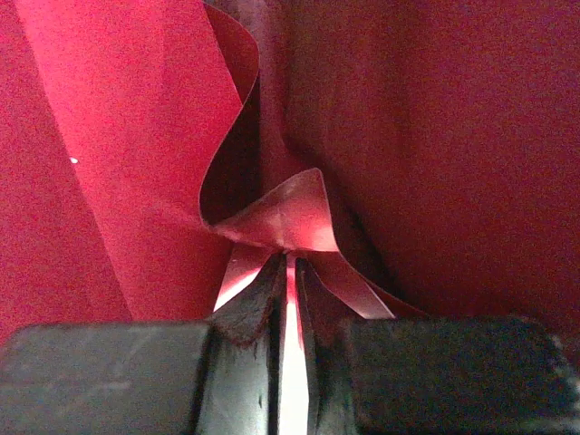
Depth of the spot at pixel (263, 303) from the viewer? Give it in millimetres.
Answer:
About 94 millimetres from the camera.
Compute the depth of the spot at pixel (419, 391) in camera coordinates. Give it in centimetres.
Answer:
It's 2.9 centimetres away.
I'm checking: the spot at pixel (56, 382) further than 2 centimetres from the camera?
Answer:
yes
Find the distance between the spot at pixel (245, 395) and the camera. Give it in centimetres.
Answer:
Around 5.8 centimetres.
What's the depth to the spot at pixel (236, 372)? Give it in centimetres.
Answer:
Maybe 4.8 centimetres.
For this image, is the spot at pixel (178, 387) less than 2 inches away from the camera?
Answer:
yes
